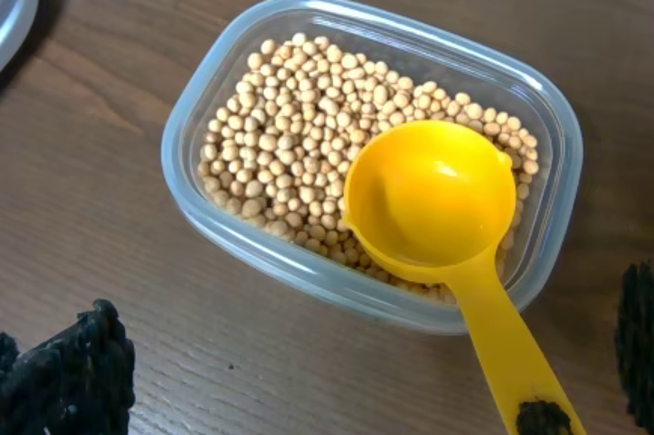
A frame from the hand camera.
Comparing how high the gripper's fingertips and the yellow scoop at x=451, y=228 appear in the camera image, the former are lower.
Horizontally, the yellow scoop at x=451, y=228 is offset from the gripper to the right.
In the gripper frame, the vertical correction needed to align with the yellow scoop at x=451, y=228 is 3.9 centimetres down.
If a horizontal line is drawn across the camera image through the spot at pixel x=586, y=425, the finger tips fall above it.
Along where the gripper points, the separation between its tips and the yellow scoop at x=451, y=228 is 10.6 centimetres.
